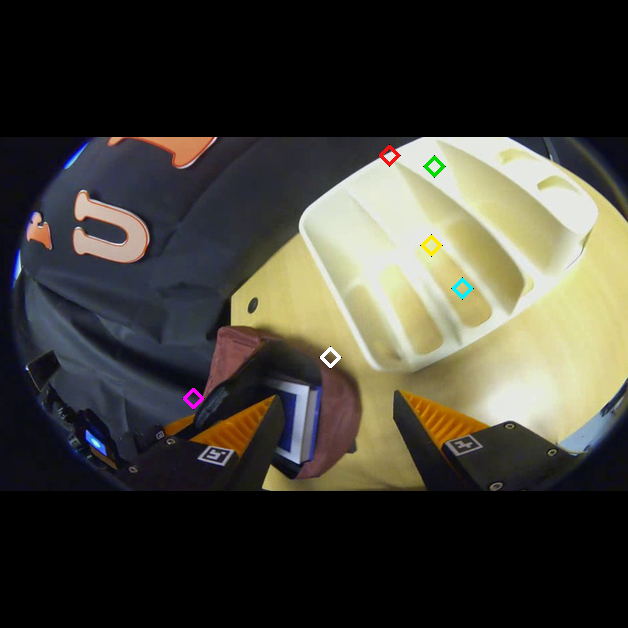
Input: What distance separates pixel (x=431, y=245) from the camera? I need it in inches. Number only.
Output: 12
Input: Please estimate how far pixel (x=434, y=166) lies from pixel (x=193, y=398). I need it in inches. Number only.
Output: 36
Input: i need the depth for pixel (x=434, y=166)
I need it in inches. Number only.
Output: 7
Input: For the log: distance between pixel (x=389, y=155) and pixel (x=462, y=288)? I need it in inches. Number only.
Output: 9
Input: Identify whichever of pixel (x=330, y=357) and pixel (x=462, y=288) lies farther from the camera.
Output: pixel (x=330, y=357)
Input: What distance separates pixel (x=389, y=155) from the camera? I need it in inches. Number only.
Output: 7
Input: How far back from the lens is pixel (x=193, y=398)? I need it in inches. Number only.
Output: 24
